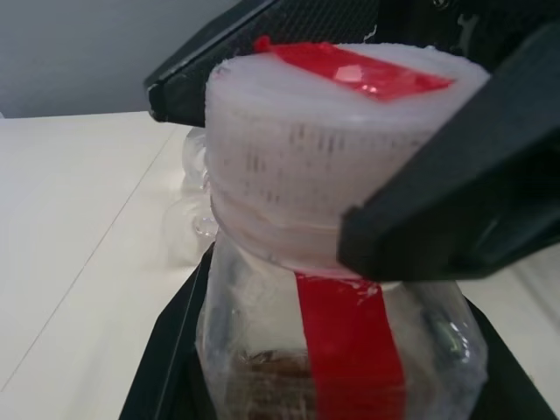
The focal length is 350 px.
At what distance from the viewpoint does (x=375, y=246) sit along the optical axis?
0.055 meters

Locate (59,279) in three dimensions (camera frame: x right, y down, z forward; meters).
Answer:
(-0.179, 0.055, 0.277)

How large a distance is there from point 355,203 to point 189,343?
40 mm

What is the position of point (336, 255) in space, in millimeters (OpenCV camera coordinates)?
(11, 8, 67)

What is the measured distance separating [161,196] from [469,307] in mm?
333

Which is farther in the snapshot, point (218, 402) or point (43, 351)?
point (43, 351)

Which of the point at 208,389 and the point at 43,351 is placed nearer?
the point at 208,389

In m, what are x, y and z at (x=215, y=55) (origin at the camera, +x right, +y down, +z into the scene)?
(-0.012, -0.029, 0.063)

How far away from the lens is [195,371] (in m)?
0.060

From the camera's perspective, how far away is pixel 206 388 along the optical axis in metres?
0.060

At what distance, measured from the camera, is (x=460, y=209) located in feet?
0.160

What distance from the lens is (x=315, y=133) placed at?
62 millimetres

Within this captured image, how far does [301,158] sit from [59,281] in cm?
28.7

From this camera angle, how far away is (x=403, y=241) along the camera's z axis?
54 mm

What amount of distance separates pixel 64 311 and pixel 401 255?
27.4 cm

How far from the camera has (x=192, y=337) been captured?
0.209ft

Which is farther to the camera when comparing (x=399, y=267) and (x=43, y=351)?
(x=43, y=351)

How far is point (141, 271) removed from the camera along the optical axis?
0.913ft

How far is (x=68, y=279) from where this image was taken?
0.277 meters

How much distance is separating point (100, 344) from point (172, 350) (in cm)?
20.7

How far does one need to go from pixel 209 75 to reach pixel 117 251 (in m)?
0.275
